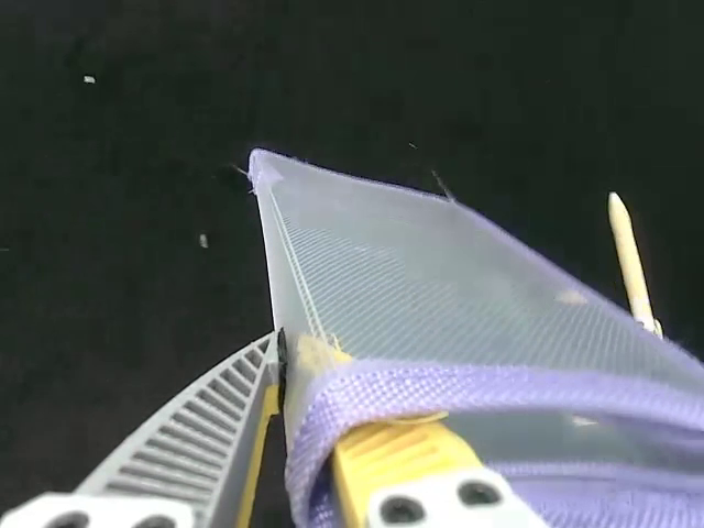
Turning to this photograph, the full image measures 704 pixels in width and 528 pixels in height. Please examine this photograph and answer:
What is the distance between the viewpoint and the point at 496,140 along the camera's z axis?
12.81 inches

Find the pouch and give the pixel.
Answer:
(417, 286)

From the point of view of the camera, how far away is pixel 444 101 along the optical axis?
32.3cm

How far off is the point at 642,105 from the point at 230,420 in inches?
14.08

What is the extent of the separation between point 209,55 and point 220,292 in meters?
0.146

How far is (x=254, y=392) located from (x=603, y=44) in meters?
0.349

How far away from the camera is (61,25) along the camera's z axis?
0.301 metres

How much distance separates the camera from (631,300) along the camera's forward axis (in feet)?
1.075

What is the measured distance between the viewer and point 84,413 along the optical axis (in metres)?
0.285

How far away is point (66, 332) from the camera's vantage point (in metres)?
0.288

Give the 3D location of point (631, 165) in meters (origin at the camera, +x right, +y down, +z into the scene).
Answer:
(0.195, -0.061, 0.335)

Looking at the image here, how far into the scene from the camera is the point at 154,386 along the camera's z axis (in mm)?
291

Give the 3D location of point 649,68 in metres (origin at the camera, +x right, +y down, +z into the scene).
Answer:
(0.212, -0.129, 0.341)

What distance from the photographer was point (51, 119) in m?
0.297

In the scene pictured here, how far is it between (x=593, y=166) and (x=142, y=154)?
0.287m
